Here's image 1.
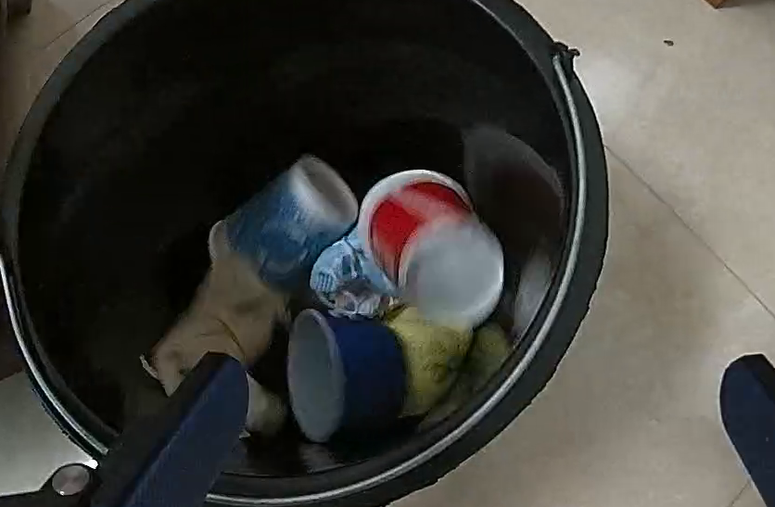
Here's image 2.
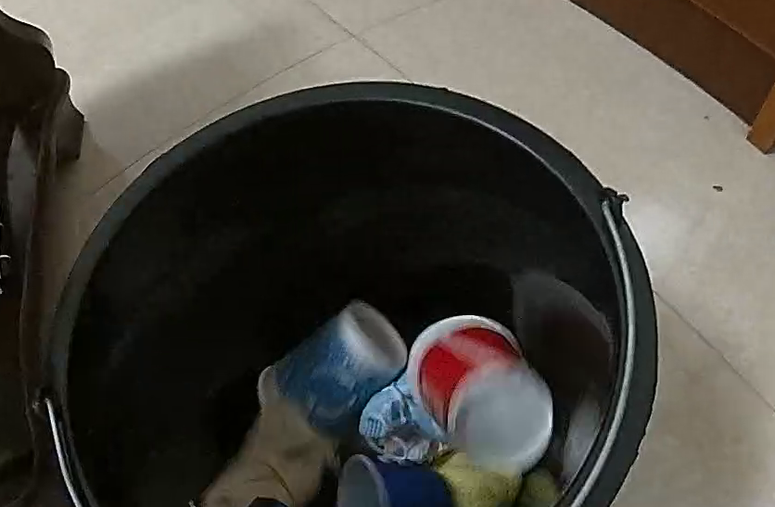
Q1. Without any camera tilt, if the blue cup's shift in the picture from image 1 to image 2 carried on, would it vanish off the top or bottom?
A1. bottom

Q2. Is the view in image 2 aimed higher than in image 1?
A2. yes

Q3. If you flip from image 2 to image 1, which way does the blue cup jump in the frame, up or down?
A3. up

